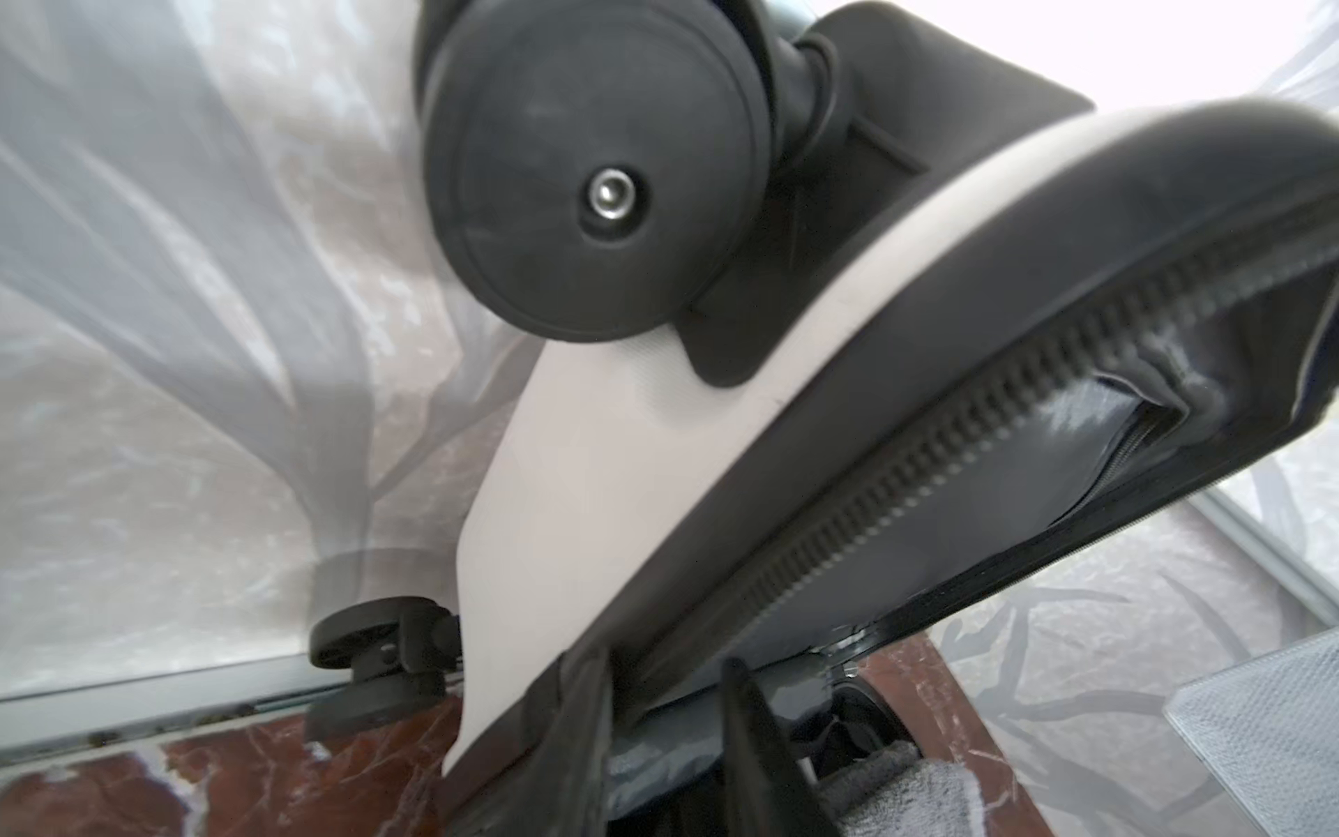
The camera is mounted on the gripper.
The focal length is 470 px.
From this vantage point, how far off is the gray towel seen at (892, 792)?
30.3 cm
